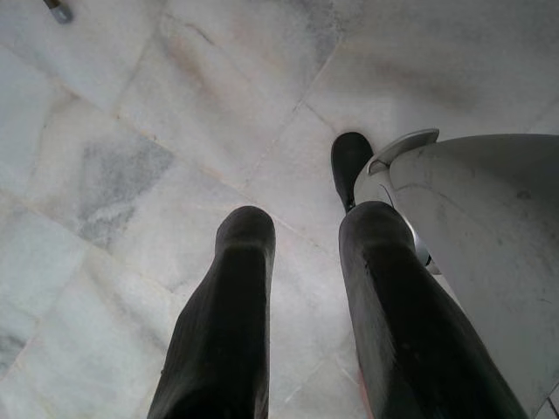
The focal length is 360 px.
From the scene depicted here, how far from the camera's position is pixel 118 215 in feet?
2.148

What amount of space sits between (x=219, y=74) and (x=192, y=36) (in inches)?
2.86

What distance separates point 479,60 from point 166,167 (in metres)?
0.521

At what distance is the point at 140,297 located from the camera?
684mm

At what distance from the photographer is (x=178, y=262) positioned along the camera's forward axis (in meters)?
0.658

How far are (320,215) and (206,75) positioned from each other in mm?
293

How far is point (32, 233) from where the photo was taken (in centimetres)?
69.0

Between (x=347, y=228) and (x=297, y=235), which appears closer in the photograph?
(x=347, y=228)

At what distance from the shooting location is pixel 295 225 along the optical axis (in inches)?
24.33

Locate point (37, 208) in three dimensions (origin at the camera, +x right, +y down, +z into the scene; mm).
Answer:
(-458, -4, 676)

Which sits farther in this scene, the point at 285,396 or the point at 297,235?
the point at 285,396

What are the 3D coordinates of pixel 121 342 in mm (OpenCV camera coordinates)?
(-317, 259, 710)

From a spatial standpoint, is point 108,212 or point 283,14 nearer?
point 283,14

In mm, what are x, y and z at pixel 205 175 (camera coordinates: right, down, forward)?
(-132, -60, 618)

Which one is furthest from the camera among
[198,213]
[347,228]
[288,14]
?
[198,213]

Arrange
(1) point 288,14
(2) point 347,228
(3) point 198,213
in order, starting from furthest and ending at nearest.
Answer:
(3) point 198,213 → (1) point 288,14 → (2) point 347,228

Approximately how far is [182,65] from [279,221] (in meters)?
0.299

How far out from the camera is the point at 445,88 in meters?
0.550

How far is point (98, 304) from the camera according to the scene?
0.700m

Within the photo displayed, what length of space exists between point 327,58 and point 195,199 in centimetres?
31.7

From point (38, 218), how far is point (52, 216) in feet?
0.100

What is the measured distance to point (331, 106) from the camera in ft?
1.878

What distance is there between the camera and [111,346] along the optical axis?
0.716 metres
